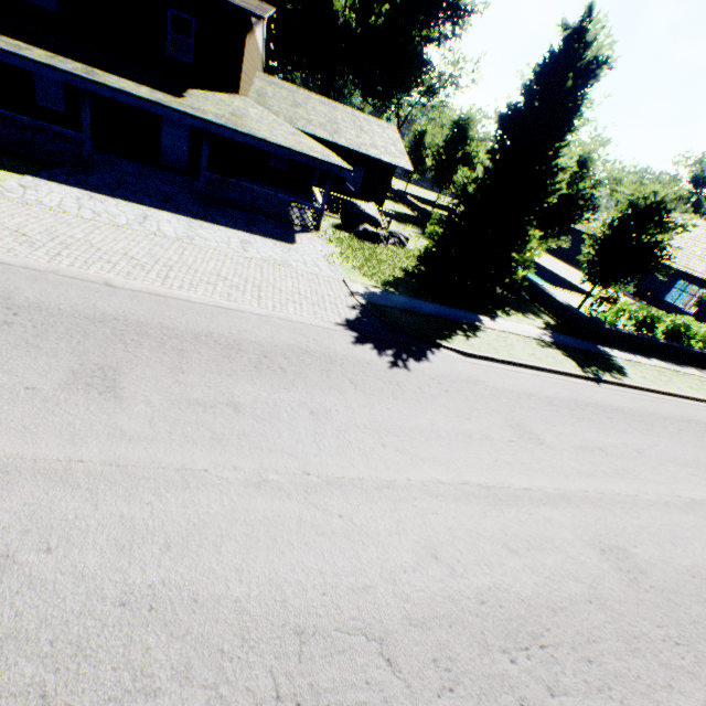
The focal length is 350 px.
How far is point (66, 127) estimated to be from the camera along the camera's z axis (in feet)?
52.9

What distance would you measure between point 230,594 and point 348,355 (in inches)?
202

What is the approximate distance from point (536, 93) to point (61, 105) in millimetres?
25283

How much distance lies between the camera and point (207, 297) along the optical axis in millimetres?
8109

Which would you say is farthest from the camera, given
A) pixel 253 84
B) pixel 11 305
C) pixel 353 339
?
pixel 253 84

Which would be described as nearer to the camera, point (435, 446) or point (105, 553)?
point (105, 553)

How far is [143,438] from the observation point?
4.60 m

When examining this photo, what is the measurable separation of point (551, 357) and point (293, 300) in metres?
8.63

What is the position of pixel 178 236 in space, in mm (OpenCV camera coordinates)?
(-5267, -3506, 10633)

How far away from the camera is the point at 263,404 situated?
580 cm

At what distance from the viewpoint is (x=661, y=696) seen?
3.96 metres

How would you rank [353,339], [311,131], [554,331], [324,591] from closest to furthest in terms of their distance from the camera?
[324,591] → [353,339] → [554,331] → [311,131]

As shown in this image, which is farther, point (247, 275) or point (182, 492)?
point (247, 275)

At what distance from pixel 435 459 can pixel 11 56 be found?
56.4 feet

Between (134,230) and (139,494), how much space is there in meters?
8.73

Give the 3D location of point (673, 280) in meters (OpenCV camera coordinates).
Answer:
(27.40, -6.18, 30.19)

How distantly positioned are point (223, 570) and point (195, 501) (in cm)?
87

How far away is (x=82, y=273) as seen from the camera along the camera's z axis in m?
7.32

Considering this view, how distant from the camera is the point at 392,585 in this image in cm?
404

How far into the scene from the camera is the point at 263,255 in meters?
11.6

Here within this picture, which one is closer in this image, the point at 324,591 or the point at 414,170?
the point at 324,591

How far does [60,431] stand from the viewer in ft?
14.2

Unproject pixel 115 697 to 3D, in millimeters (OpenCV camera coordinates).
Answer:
(-1814, 2630, 2693)
